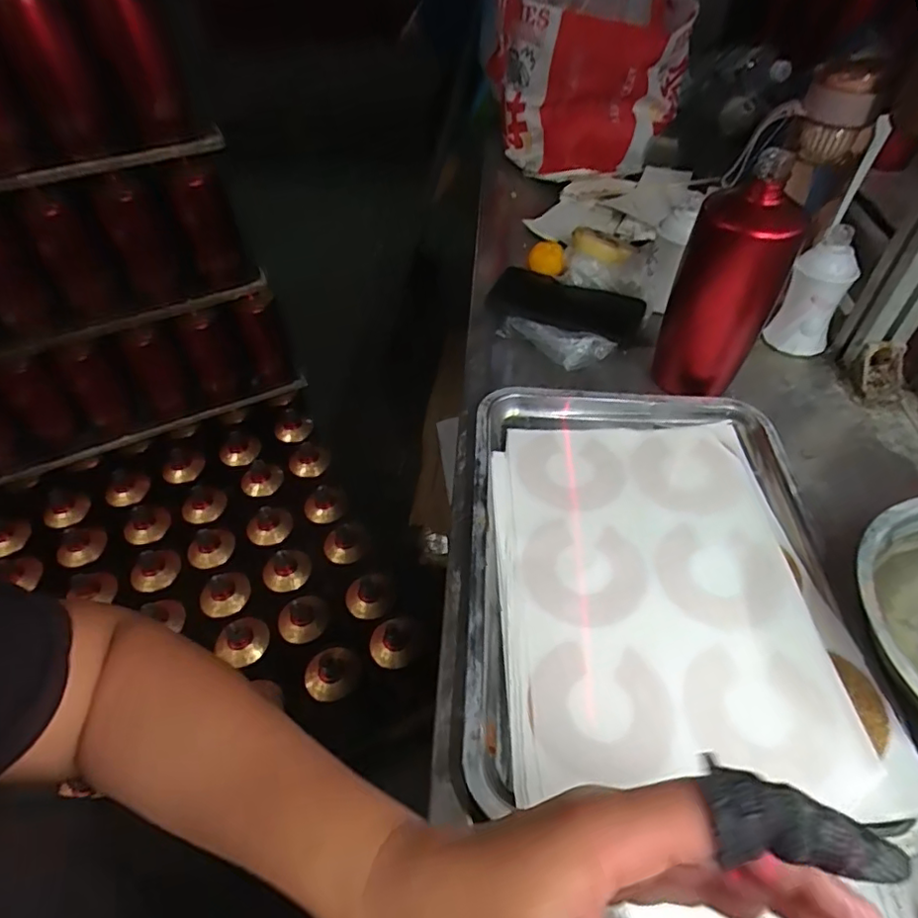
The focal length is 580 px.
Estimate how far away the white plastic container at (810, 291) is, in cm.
57.6
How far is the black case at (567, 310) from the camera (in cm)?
64.1
